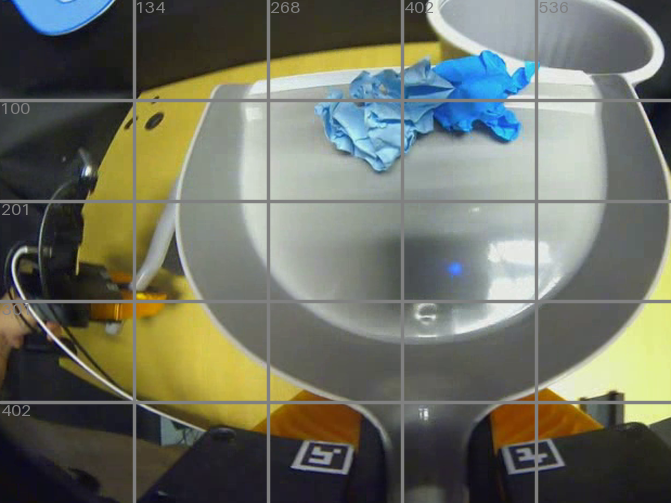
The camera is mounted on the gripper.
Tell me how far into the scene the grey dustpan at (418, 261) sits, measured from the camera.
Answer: 0.148 m
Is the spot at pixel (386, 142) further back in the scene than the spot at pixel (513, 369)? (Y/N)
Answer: Y
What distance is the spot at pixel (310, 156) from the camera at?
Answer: 0.164 m
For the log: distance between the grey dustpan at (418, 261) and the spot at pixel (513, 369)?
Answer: 0.066 m
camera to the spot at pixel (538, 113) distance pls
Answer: 0.133 m
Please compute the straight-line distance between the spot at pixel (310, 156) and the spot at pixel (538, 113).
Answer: 0.116 m
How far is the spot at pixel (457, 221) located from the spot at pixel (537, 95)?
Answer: 0.083 m
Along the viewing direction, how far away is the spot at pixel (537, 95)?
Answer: 0.131 m
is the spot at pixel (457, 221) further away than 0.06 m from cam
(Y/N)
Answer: Y
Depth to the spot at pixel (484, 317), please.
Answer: 0.137 m
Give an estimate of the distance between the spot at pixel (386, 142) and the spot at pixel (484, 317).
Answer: 0.098 m
